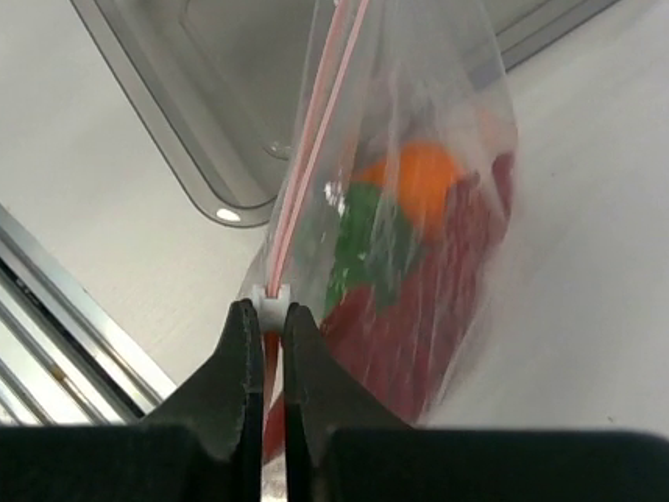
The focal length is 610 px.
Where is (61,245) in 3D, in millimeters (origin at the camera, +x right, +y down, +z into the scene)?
(-218, -4, 471)

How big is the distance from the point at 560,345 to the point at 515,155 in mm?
138

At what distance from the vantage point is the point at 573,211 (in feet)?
1.467

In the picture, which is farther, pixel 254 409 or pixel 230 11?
pixel 230 11

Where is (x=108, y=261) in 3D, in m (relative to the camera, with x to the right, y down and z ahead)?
(-0.177, 0.008, 0.466)

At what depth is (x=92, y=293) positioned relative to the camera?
1.514 feet

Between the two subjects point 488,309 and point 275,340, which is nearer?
point 275,340

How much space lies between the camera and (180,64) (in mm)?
496

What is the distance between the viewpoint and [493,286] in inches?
17.34

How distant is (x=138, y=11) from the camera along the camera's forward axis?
50.9 centimetres

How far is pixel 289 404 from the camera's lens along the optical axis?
0.287 feet

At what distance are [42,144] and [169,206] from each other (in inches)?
5.07

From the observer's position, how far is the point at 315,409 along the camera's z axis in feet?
0.275

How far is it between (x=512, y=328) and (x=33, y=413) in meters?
0.357

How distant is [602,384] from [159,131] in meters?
0.337

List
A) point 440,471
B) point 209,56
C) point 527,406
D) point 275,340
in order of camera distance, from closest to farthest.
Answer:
point 440,471 → point 275,340 → point 527,406 → point 209,56

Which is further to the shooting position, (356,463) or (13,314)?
(13,314)

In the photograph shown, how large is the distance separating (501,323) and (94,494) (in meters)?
0.425

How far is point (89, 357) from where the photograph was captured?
45.3 centimetres

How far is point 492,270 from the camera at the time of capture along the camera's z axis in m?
0.443

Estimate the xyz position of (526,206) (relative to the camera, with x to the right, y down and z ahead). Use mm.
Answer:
(137, -32, 450)

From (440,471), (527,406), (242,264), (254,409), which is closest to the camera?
(440,471)

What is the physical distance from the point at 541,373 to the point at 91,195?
14.29 inches
